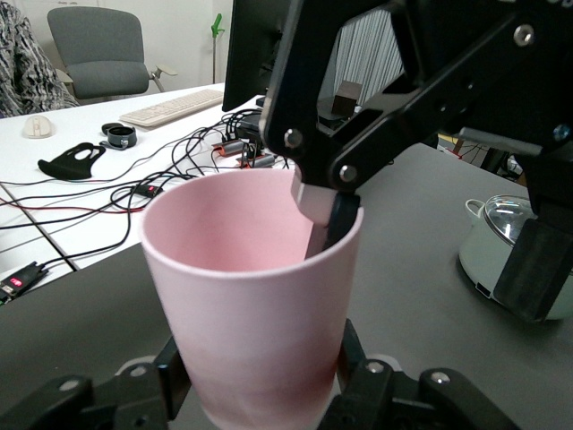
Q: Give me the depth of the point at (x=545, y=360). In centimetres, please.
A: Roughly 59.2 cm
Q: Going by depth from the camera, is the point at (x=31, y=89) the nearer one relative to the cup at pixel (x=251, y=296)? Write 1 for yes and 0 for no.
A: 0
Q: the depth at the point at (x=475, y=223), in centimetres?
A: Roughly 70.6 cm
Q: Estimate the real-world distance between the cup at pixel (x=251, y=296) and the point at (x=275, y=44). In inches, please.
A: Roughly 42.4 in
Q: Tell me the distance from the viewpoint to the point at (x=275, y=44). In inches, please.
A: Roughly 40.1 in
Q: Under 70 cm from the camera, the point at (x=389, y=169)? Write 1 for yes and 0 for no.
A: 0
